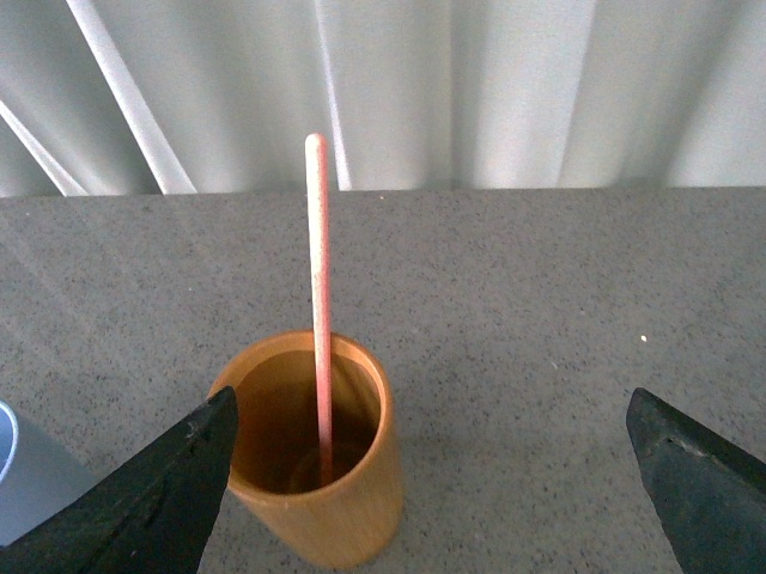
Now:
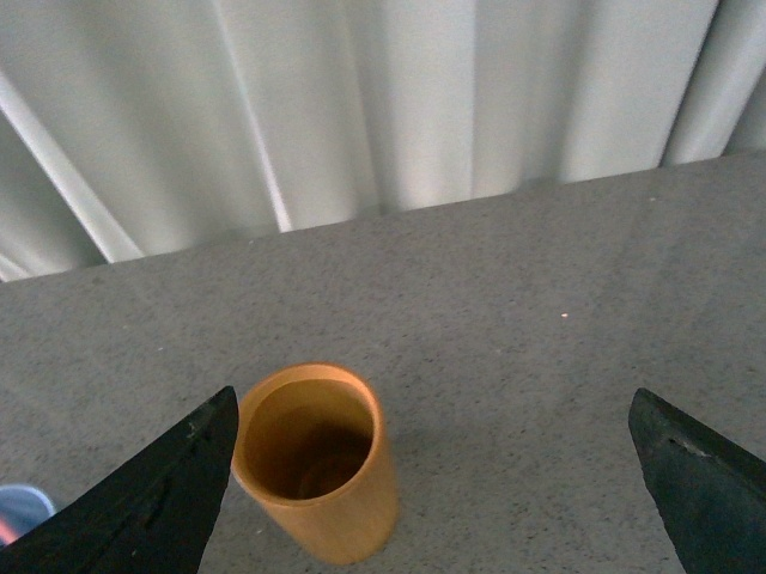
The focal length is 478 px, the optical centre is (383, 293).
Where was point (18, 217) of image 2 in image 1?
[80, 130]
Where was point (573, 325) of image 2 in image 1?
[652, 353]
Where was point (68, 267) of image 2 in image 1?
[124, 191]
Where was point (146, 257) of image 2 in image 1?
[198, 194]
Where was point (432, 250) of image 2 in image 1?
[500, 237]
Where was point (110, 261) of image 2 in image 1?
[163, 192]
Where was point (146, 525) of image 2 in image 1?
on the gripper
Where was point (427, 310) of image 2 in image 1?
[481, 302]
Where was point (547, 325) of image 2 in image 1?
[619, 346]
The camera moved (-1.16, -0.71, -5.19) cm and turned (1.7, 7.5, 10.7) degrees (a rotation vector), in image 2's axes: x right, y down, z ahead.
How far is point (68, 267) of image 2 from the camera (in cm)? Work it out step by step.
Same point in image 1: (124, 191)
Lens distortion: small
With the camera's turn undone = (124, 191) rotated by (-1.7, -7.5, -10.7) degrees = (23, 257)
Parallax in x = 23 - 68 = -45 px
Pixels from centre = 23 - 383 = -360 px
Depth = (focal length · move right - pixels from centre · move ahead) / parallax = (478 · (-1.16) - (-360) · (-5.19)) / (-45) = (-554.48 - 1868.4) / (-45) = -2422.88 / (-45) = 53.8 cm
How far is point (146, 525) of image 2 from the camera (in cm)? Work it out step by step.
Same point in image 1: it moves with the camera, so can't triangulate
Depth ≈ 7.0 cm
